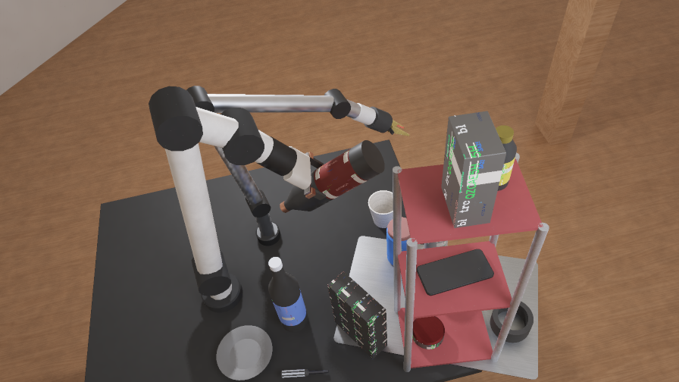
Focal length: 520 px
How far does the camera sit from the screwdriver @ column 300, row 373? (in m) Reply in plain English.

It's about 1.34 metres away.

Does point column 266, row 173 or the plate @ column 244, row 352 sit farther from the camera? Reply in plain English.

The farther one is point column 266, row 173.

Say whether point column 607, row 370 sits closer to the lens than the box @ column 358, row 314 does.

No

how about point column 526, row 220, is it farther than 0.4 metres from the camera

Yes

